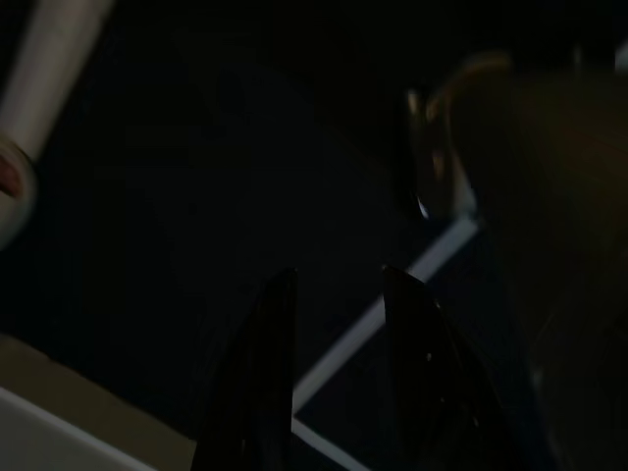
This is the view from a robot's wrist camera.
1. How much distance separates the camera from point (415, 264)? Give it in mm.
563 millimeters
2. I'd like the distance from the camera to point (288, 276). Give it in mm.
101 millimeters
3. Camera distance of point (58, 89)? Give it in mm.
558 millimeters
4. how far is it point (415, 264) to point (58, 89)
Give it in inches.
22.0 inches
